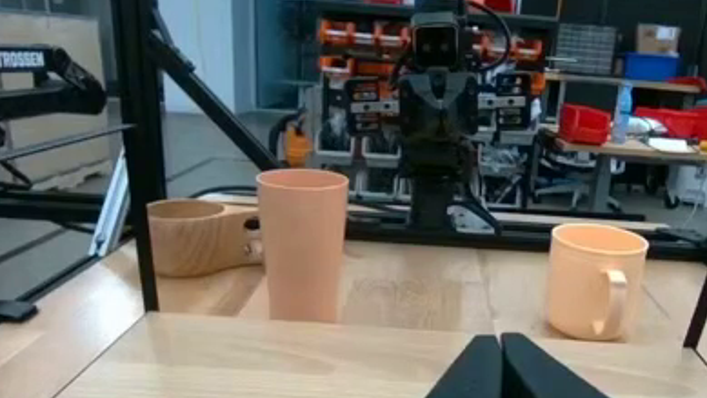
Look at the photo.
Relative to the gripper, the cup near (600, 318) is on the right.
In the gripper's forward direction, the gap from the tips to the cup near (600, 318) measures thirty-six centimetres.
